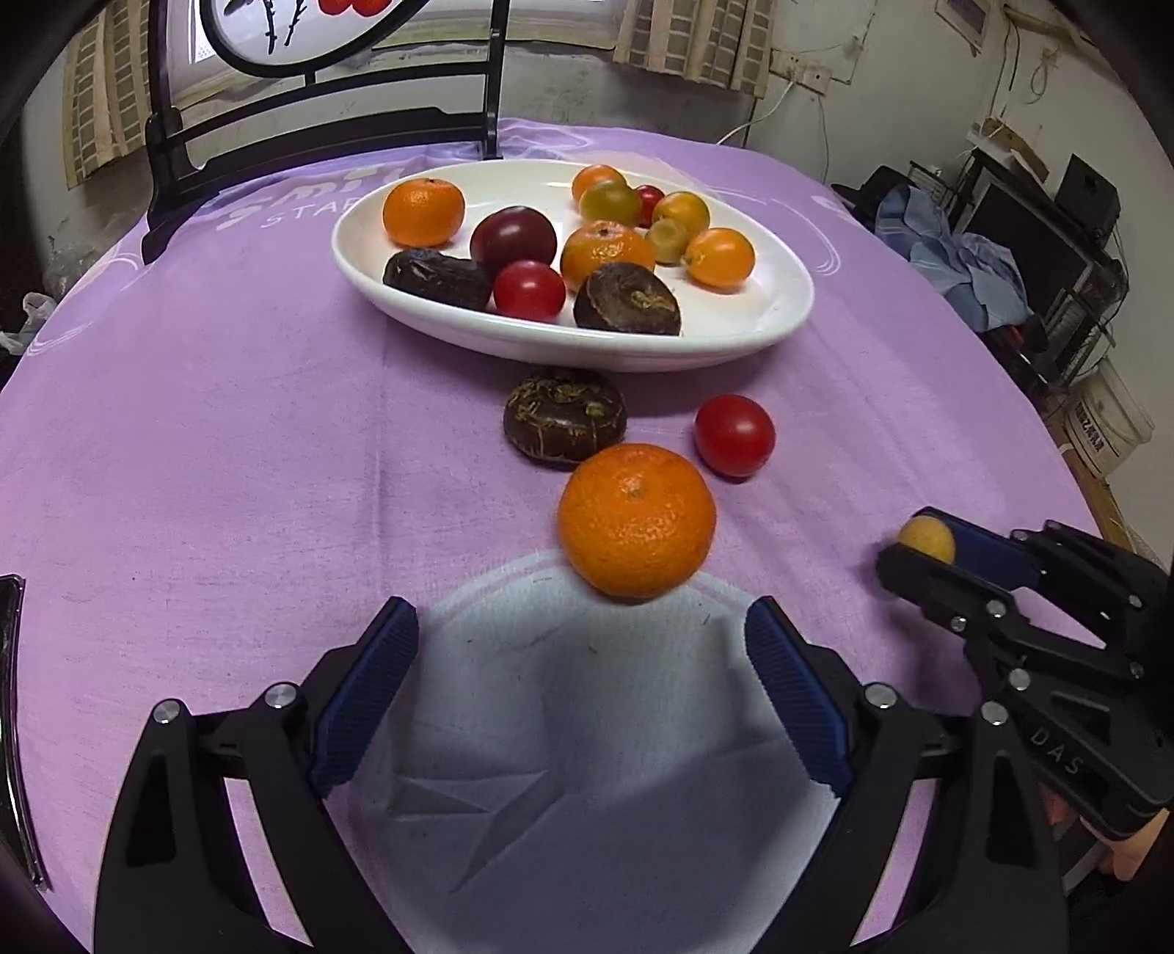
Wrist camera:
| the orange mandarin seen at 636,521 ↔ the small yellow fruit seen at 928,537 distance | 4.2 inches. |
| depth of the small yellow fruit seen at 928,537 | 4.8 inches. |
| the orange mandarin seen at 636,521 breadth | 1.7 inches. |
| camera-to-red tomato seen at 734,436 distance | 5.9 inches. |
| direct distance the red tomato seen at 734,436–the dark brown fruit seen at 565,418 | 2.3 inches. |
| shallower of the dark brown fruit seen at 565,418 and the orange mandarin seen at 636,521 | The orange mandarin. |
